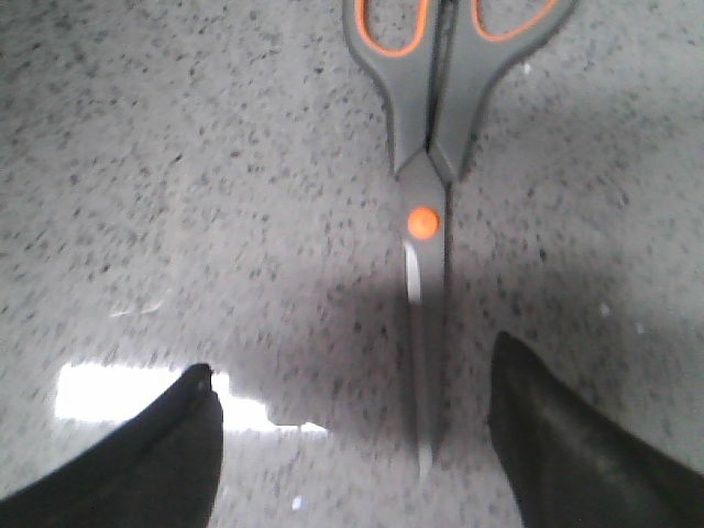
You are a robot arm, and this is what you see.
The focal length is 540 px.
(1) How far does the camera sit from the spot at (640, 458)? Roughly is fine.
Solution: 0.08 m
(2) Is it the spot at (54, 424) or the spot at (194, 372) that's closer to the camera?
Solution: the spot at (194, 372)
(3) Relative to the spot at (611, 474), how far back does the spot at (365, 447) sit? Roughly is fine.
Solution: 0.11 m
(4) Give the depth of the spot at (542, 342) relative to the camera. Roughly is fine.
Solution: 0.18 m
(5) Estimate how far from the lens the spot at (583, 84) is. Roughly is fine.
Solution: 0.19 m
